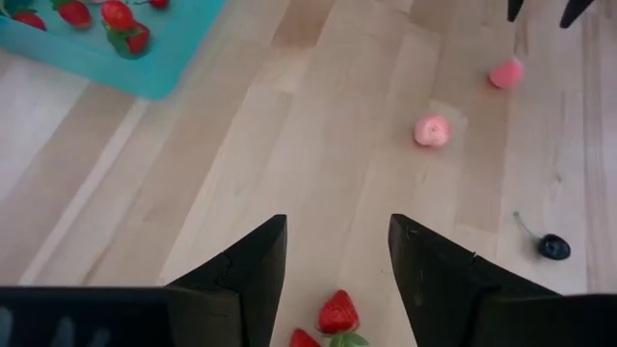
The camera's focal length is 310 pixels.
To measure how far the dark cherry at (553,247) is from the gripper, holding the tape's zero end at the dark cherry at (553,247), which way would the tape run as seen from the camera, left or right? left
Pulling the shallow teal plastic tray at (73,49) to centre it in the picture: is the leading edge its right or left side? right
